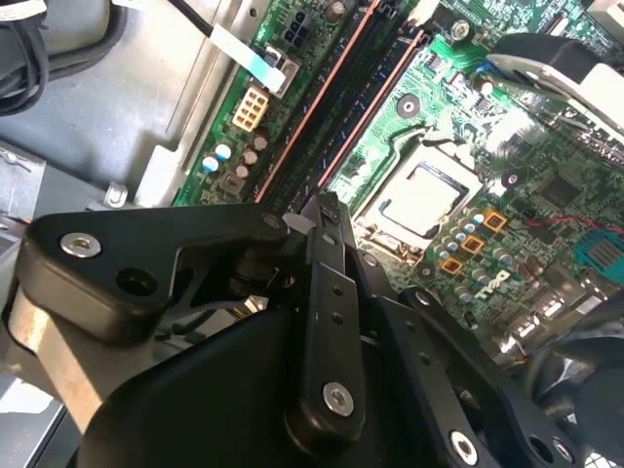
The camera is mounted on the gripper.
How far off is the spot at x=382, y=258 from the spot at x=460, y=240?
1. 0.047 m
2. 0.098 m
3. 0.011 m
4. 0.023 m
1. 0.047 m
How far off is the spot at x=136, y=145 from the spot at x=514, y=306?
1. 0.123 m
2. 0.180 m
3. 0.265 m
3. 0.265 m
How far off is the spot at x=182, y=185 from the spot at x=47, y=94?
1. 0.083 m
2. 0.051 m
1. 0.083 m
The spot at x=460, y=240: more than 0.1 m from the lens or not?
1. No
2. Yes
2. Yes
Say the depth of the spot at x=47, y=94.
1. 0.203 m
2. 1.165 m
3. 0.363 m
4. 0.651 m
1. 0.203 m
